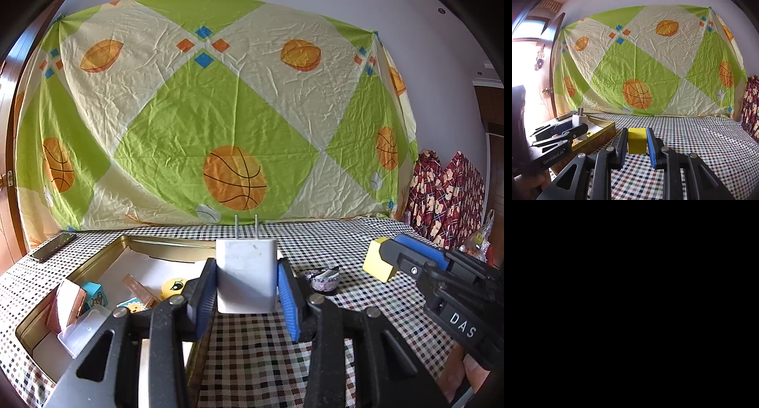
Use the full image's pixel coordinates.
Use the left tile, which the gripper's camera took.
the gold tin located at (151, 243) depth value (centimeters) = 31
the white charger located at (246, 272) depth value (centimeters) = 11
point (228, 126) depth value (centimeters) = 41
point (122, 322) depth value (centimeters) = 6
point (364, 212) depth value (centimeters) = 56
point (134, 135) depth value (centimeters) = 37
